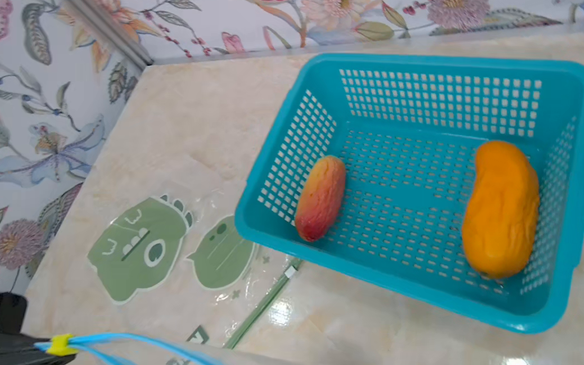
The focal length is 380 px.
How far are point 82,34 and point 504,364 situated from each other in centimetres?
95.6

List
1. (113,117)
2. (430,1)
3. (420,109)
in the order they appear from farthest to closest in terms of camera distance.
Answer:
(113,117), (430,1), (420,109)

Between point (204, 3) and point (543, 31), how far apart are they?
56.3 cm

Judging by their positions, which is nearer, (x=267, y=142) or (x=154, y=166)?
(x=267, y=142)

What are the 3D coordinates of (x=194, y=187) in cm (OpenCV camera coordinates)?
(-16.3, 0.9, 67.2)

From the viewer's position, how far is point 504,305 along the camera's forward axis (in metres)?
0.368

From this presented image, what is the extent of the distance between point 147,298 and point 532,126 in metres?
0.589

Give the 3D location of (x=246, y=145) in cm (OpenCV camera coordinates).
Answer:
(-7.4, -5.9, 66.1)

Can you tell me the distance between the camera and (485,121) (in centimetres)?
45.0

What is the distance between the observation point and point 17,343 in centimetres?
22.9

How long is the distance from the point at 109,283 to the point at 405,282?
20.64 inches

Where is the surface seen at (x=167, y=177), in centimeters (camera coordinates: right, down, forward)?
(-22.1, -0.9, 71.5)

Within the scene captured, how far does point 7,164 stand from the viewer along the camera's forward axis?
30.40 inches

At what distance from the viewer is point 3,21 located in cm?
75.2

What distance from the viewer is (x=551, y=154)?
0.399 meters

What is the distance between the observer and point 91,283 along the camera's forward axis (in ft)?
2.249

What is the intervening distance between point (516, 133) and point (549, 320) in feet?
0.788

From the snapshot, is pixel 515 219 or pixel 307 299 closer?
pixel 515 219

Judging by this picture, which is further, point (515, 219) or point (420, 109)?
point (420, 109)

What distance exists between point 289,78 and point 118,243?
1.325ft

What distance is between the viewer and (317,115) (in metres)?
0.551

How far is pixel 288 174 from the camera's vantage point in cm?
52.4

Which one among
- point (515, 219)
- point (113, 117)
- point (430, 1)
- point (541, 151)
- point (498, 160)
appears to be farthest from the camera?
point (113, 117)
